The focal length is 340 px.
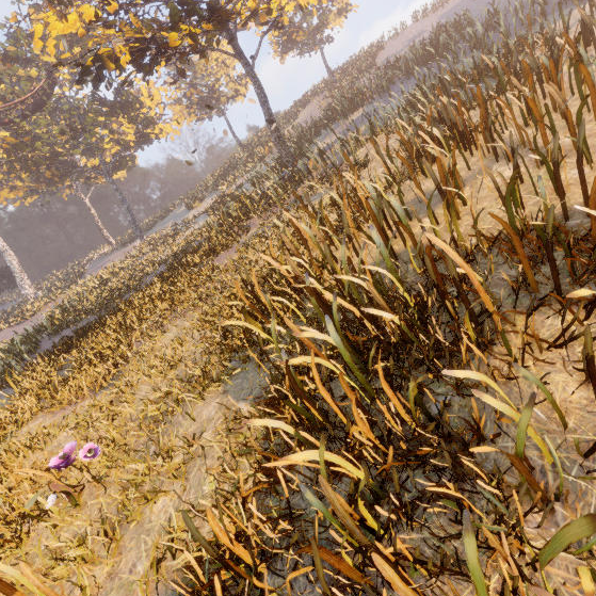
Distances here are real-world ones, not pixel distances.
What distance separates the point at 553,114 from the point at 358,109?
1662 cm

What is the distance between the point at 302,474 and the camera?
3.20 meters

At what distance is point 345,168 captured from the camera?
1271cm

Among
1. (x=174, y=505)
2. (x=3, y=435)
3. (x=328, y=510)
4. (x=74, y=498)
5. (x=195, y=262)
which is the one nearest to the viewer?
(x=328, y=510)

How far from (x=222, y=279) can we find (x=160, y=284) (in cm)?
485

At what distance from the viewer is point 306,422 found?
3.67 m

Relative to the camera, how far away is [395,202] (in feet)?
16.6

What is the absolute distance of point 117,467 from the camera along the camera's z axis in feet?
17.4

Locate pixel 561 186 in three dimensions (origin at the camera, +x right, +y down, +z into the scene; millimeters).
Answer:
(2936, -1250, 3614)

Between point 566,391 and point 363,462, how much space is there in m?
1.74

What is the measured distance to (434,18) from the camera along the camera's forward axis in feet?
106

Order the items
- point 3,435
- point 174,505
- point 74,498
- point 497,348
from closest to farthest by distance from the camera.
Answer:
point 497,348 → point 174,505 → point 74,498 → point 3,435

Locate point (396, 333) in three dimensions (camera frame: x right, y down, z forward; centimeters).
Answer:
(102, 36, 348)

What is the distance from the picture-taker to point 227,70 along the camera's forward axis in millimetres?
38456

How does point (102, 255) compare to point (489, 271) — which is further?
point (102, 255)

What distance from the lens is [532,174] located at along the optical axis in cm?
506

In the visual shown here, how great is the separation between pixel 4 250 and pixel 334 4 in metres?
45.4

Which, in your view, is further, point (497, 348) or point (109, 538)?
point (109, 538)

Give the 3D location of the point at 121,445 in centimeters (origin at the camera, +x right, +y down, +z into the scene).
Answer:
(-291, 242, 589)

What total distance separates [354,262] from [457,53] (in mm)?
16372

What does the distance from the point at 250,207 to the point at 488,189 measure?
11.6m

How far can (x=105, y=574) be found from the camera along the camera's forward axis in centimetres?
403

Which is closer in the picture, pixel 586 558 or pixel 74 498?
pixel 586 558
